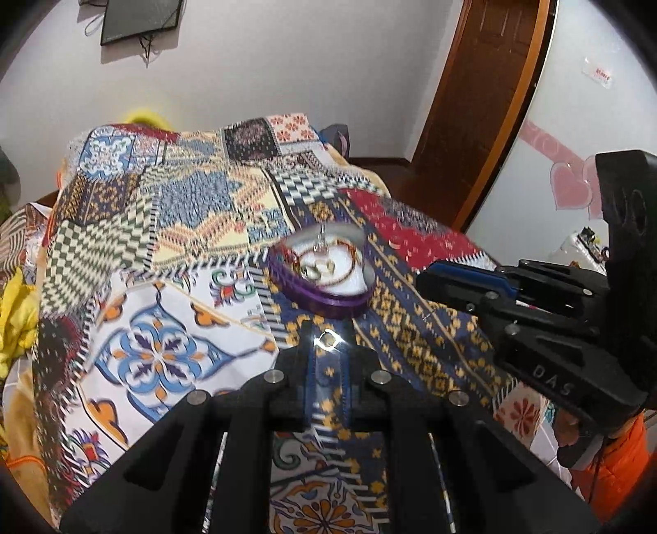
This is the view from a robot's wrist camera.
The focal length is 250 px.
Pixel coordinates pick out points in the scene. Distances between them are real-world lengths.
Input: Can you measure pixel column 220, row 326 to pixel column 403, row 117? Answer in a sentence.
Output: Pixel column 220, row 326 and pixel column 403, row 117 are 213.2 centimeters apart.
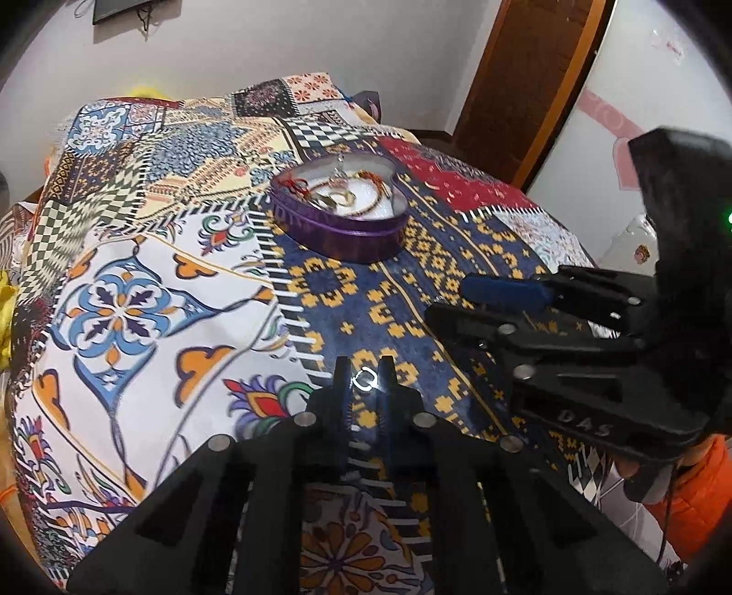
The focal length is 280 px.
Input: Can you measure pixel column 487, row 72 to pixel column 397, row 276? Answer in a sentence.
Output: Pixel column 487, row 72 and pixel column 397, row 276 are 211.4 centimeters apart.
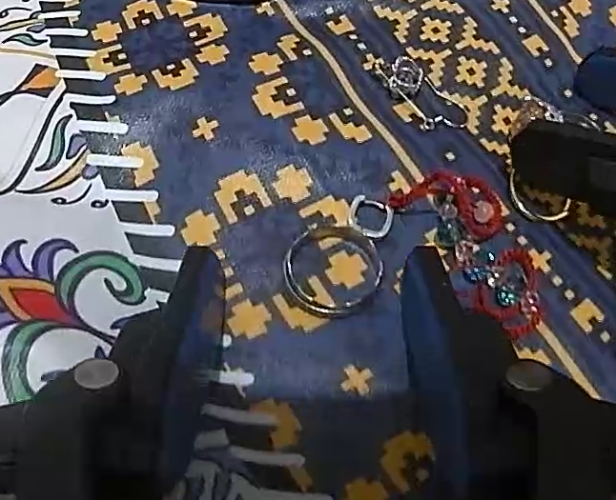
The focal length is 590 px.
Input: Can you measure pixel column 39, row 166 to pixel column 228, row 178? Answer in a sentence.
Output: Pixel column 39, row 166 and pixel column 228, row 178 are 5.0 centimeters apart.
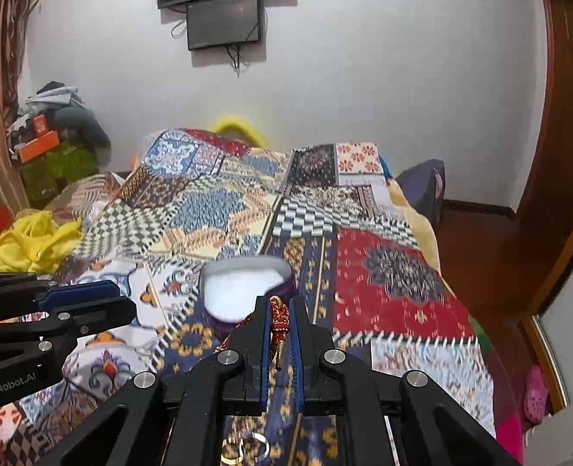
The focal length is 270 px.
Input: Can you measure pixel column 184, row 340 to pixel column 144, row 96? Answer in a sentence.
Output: Pixel column 184, row 340 and pixel column 144, row 96 are 160.9 centimeters apart.
